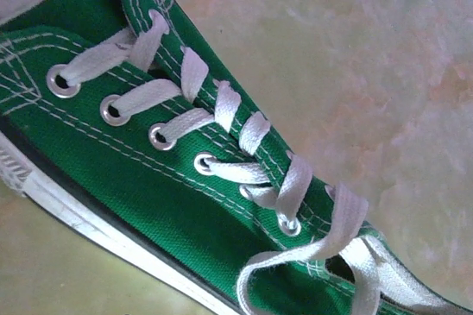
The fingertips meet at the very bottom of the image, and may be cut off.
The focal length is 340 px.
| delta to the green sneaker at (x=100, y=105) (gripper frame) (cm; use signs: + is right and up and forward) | -3.7, +4.8, +4.0 |
